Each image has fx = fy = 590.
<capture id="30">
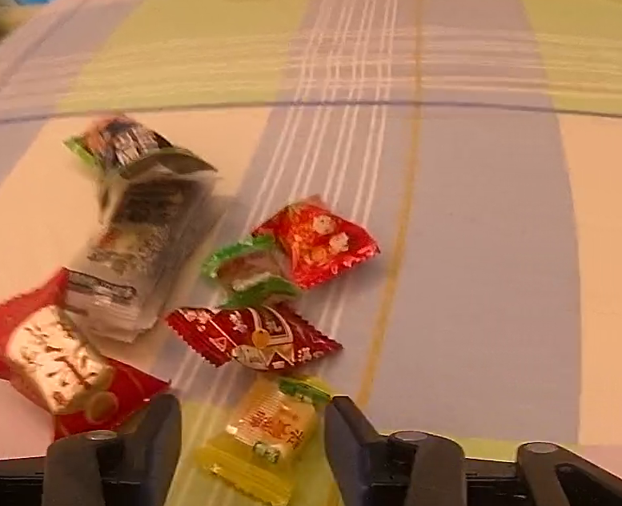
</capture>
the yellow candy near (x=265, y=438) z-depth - 6.7 inches.
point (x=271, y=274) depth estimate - 8.3 inches.
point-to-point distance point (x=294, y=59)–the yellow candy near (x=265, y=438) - 9.5 inches.
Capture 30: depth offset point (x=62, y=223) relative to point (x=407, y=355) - 3.0 inches.
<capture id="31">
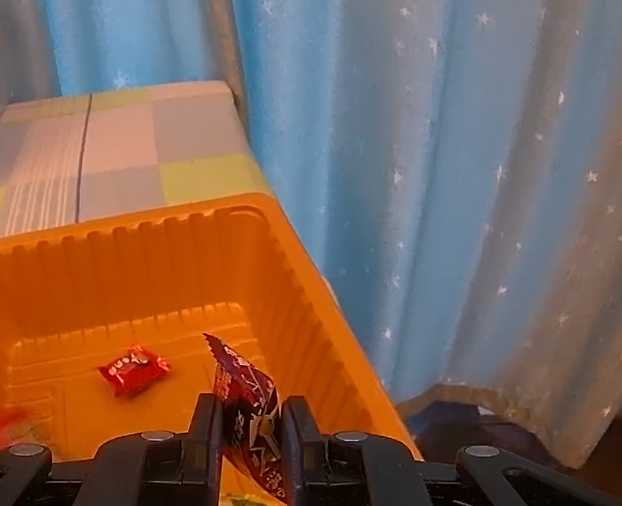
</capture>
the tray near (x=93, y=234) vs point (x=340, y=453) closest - Point (x=340, y=453).
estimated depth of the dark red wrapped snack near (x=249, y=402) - 5.3 inches.
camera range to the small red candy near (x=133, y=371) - 12.7 inches.
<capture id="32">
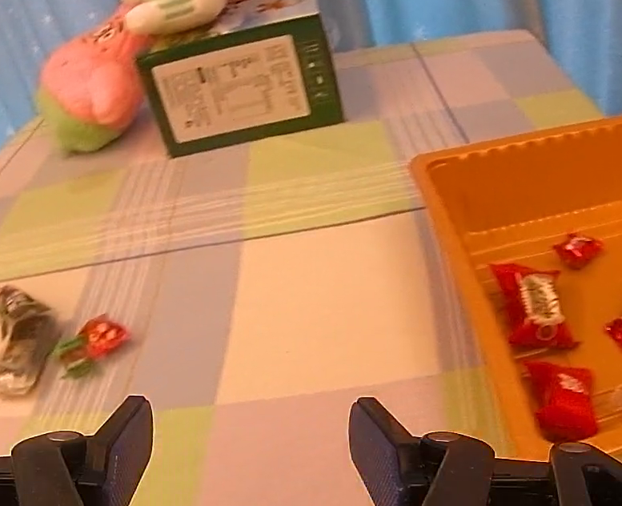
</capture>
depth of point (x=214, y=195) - 22.8 inches.
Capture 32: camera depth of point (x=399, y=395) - 14.3 inches.
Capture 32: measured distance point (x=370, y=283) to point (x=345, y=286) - 0.7 inches.
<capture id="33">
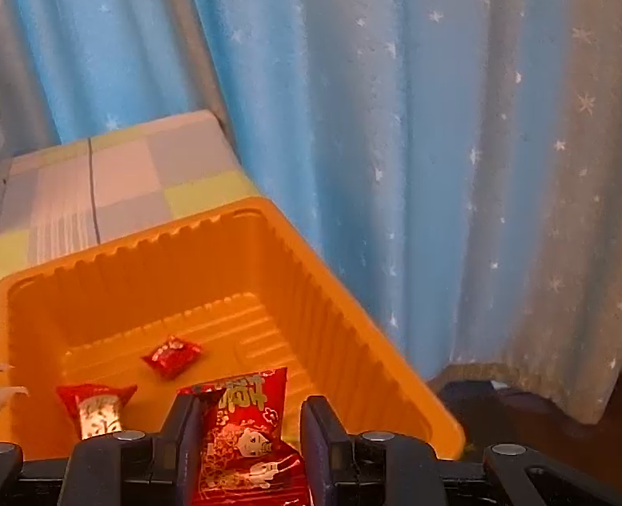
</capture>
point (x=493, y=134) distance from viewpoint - 37.2 inches.
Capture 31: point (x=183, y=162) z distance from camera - 21.9 inches.
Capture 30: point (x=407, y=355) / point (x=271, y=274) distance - 2.1 inches.
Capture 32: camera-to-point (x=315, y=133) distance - 25.2 inches.
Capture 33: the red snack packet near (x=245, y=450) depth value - 5.1 inches.
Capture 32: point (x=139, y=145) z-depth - 28.1 inches.
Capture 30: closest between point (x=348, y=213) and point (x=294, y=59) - Point (x=348, y=213).
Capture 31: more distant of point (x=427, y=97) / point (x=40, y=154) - Point (x=427, y=97).
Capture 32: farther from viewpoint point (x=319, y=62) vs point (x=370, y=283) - Point (x=319, y=62).
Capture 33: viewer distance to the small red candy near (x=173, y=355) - 15.3 inches.
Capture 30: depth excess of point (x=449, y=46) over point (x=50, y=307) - 5.7 inches.
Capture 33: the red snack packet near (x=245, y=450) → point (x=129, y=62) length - 33.0 inches.
